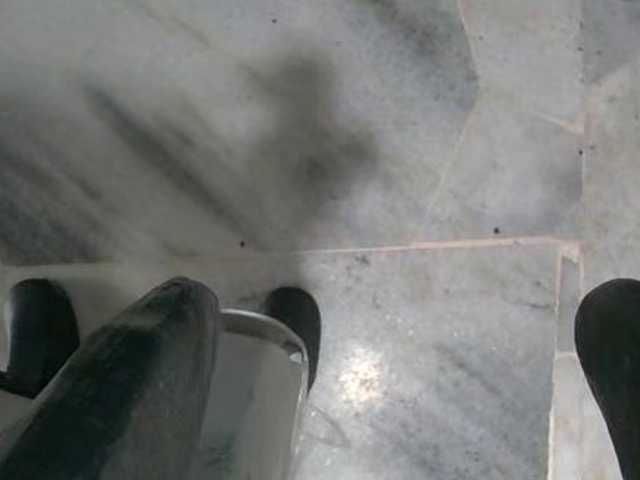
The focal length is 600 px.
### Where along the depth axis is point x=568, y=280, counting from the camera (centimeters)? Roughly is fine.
Roughly 63 centimeters from the viewpoint.

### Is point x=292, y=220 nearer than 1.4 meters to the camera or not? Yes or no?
yes

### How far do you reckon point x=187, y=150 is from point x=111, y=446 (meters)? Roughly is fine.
Estimated: 0.61 meters.

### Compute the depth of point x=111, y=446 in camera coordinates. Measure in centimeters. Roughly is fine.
Depth: 6 centimeters.

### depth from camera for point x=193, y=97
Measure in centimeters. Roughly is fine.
Depth: 65 centimeters.

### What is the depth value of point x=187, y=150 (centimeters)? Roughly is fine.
That's 65 centimeters.

